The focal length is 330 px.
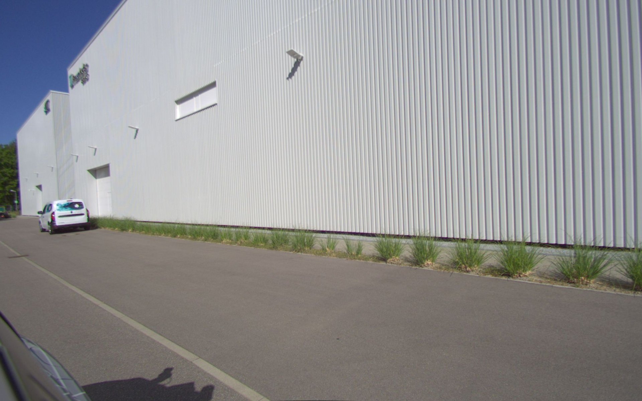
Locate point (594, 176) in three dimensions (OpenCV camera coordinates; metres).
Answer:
(5.29, -0.41, 6.34)

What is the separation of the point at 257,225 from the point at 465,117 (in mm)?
8571

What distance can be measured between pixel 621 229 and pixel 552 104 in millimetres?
2605

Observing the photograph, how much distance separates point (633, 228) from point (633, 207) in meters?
0.37

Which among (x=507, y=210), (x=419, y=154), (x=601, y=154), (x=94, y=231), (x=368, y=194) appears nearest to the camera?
(x=601, y=154)

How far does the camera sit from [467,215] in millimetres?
7970

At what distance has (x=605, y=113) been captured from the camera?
622 cm

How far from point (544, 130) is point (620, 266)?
3452 mm

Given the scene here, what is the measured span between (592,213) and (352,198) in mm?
5612

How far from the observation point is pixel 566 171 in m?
6.63

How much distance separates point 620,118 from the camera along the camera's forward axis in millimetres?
6035

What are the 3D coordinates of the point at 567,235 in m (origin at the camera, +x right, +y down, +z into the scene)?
(5.05, 0.71, 6.69)

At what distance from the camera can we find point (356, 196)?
10083mm

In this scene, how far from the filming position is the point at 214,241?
11114 millimetres

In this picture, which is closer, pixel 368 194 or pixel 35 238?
pixel 368 194

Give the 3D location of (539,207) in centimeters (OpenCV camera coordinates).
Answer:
(466, 16, 697)

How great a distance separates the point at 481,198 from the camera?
7.71 m

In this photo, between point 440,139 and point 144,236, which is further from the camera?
point 144,236

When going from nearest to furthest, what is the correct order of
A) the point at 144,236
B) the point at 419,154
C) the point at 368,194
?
the point at 419,154
the point at 368,194
the point at 144,236

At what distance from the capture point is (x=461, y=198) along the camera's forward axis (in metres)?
8.01

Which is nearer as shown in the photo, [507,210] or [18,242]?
[507,210]

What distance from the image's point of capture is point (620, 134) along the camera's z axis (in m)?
6.07

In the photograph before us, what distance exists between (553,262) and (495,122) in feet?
11.2
